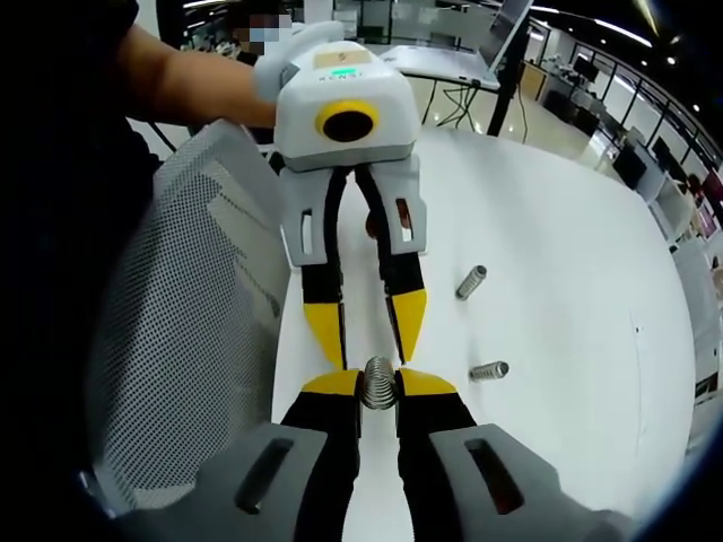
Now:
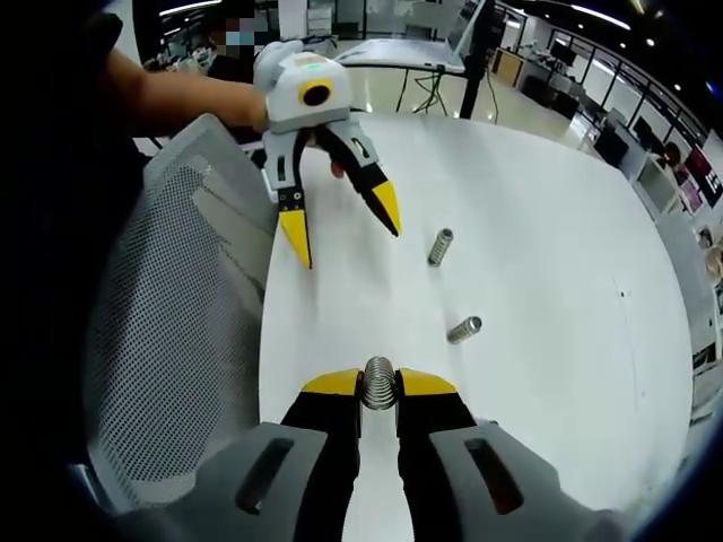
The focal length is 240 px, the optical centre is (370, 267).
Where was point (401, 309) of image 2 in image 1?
[425, 343]
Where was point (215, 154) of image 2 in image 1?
[235, 159]
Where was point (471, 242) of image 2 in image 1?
[499, 273]
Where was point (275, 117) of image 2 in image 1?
moved
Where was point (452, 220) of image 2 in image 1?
[483, 250]
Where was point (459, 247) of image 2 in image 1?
[488, 283]
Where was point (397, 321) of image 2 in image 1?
[420, 355]
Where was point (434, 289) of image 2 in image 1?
[460, 323]
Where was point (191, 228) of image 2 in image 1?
[205, 241]
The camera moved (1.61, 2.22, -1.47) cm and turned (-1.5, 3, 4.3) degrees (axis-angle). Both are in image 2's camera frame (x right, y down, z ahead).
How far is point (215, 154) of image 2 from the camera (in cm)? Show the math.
Match in image 1: (235, 159)
Lens distortion: too large to triangulate
Depth ~ 21.4 cm
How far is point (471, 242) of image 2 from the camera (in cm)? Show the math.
Match in image 1: (499, 273)
Lens distortion: too large to triangulate
Depth ~ 29.2 cm
